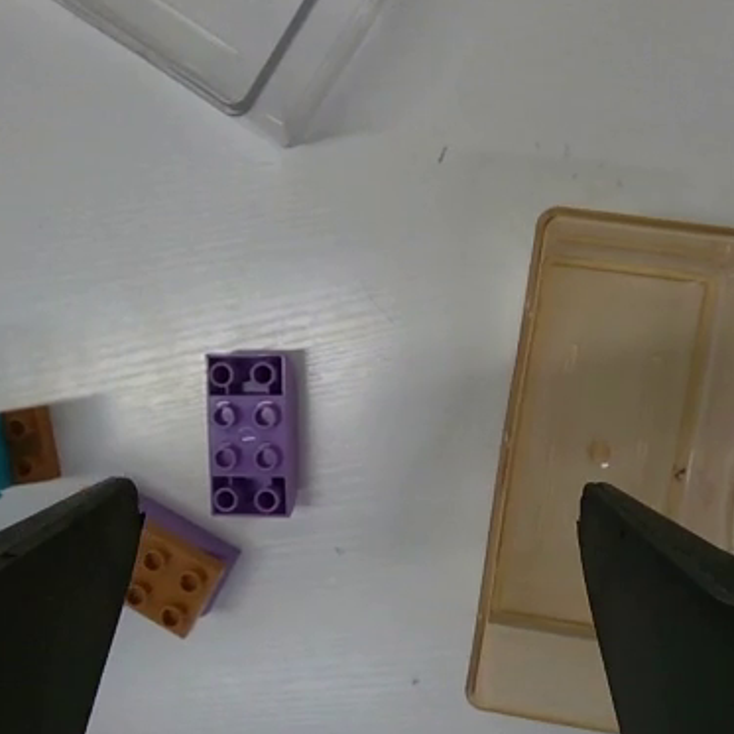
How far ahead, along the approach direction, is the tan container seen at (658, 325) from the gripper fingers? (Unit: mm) 129
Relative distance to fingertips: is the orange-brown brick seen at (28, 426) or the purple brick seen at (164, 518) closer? purple brick
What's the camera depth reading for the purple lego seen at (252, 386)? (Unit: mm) 296
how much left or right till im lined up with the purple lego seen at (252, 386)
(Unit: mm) left 46
